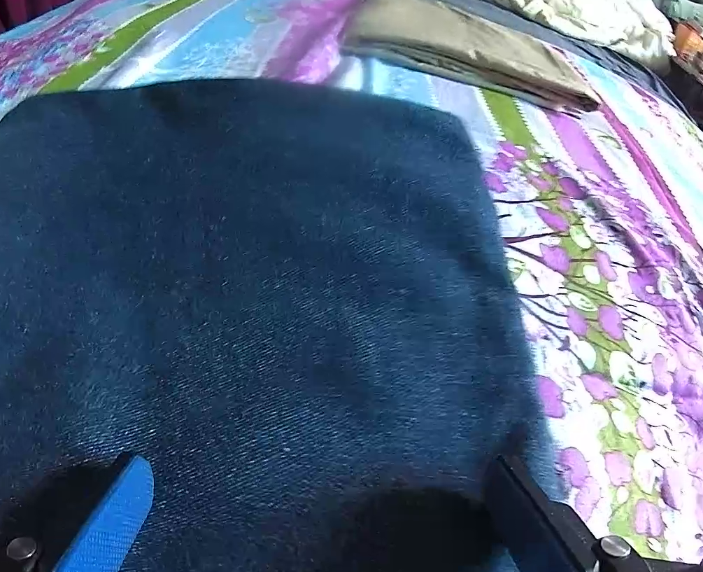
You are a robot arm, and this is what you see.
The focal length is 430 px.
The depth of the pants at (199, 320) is 13.9 cm.
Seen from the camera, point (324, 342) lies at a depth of 14.0 cm.
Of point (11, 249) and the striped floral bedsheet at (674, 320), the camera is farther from the striped floral bedsheet at (674, 320).
